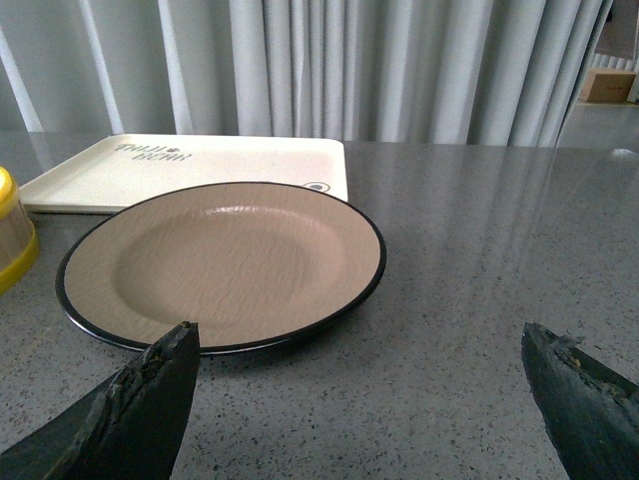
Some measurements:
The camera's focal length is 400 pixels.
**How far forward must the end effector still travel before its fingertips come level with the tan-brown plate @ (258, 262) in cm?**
About 19.5 centimetres

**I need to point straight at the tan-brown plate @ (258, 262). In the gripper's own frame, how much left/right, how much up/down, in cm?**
Left: 5.8 centimetres, then down: 10.4 centimetres

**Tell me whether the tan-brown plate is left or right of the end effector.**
Left

